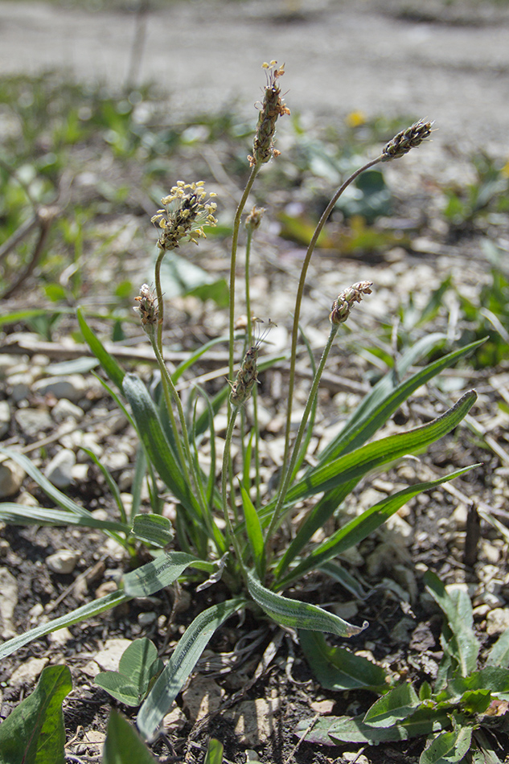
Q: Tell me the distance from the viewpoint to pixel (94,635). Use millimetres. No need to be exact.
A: 380
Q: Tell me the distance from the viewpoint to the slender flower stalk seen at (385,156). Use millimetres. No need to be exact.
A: 282
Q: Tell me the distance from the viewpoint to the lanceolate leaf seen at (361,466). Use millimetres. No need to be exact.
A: 355
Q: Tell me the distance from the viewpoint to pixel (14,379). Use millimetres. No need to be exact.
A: 520
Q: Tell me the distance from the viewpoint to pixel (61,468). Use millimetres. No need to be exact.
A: 453
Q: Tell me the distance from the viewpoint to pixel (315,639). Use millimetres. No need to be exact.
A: 361
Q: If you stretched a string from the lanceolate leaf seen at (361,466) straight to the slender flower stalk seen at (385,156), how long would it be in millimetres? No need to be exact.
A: 138
